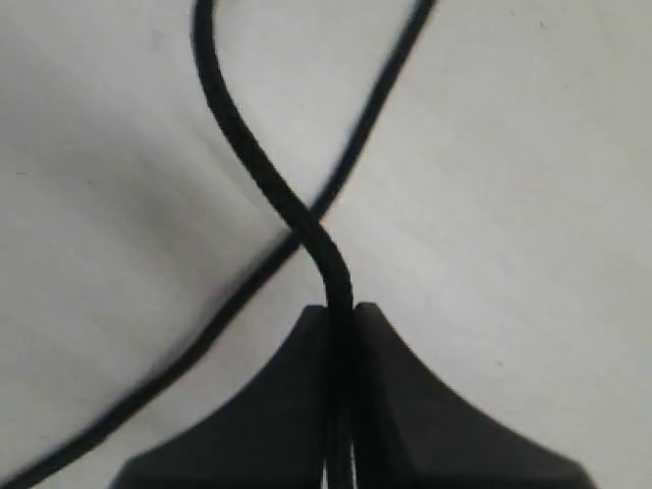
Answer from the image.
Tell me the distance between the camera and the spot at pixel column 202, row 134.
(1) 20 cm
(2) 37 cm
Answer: 1
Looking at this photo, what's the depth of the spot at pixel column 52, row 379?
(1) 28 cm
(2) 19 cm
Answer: 2
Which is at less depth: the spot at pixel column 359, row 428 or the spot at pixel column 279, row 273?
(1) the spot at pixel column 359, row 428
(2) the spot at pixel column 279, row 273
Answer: 1
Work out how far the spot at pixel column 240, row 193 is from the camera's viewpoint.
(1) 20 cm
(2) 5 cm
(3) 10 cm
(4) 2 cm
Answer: 1
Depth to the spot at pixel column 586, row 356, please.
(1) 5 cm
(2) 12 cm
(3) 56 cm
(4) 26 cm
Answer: 4
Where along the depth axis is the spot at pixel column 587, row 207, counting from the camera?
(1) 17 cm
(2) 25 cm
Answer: 2
